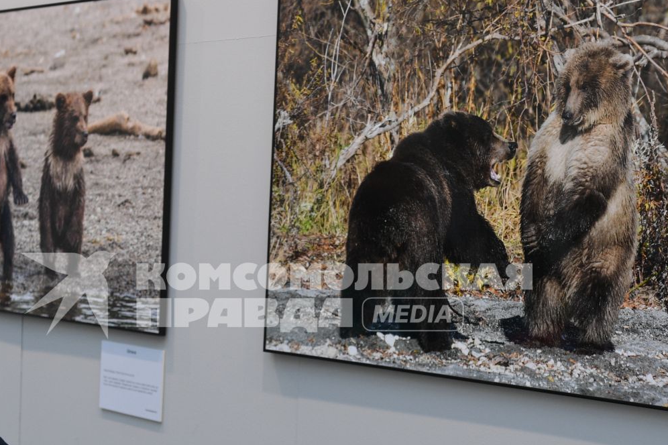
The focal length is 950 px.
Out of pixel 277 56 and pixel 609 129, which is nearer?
pixel 609 129

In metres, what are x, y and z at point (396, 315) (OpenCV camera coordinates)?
(0.14, 0.21, 2.15)

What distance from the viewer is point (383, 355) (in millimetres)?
2168

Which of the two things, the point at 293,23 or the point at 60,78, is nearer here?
the point at 293,23

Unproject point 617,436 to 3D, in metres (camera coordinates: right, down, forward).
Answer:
(0.57, 0.43, 1.92)

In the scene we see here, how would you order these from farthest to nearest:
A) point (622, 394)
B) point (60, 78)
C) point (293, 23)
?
1. point (60, 78)
2. point (293, 23)
3. point (622, 394)

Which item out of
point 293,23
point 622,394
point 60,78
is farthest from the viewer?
point 60,78

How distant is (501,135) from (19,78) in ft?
5.26

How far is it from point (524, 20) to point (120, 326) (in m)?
1.39

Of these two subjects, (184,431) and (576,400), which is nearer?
(576,400)

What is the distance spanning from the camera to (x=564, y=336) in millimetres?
1942

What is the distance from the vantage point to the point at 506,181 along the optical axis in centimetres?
204

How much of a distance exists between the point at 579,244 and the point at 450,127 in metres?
0.39

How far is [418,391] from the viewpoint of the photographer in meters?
2.17

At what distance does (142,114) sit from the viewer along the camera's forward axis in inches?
104

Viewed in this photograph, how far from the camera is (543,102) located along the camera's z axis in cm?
200

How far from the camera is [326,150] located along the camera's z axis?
2.27 m

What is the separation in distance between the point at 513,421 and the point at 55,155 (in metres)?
1.57

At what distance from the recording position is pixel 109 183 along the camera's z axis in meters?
2.70

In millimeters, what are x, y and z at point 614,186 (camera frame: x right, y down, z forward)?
(549, -68, 1910)

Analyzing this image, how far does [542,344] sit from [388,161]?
1.78 feet

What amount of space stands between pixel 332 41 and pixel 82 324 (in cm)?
116

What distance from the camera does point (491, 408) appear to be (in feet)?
6.78
